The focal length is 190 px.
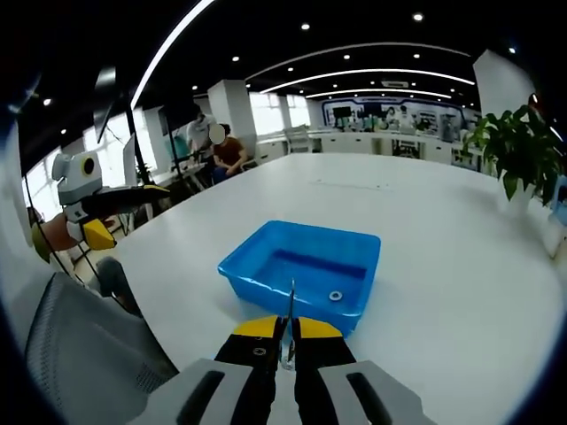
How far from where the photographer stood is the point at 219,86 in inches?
118.13

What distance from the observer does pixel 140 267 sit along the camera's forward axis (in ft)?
1.046

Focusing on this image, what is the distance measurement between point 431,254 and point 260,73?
4.886 metres

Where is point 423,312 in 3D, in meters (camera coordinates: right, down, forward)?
(0.157, 0.098, 0.154)

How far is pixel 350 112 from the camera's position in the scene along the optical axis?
14.106 ft

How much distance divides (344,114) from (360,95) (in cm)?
142.1

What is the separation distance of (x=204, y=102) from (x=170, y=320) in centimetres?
533.8

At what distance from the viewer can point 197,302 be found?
0.228 metres

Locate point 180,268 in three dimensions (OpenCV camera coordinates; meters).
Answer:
(-0.197, 0.078, 0.301)

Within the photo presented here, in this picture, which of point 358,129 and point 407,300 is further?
point 358,129

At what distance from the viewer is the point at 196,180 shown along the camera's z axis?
2.070 metres

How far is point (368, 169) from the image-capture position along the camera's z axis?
66.4 cm

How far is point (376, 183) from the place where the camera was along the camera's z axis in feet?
1.692

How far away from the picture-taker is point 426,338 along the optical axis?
127 mm

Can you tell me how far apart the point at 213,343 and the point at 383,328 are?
0.610ft

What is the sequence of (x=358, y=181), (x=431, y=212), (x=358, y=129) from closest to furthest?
(x=431, y=212)
(x=358, y=181)
(x=358, y=129)

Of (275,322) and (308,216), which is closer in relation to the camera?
(275,322)
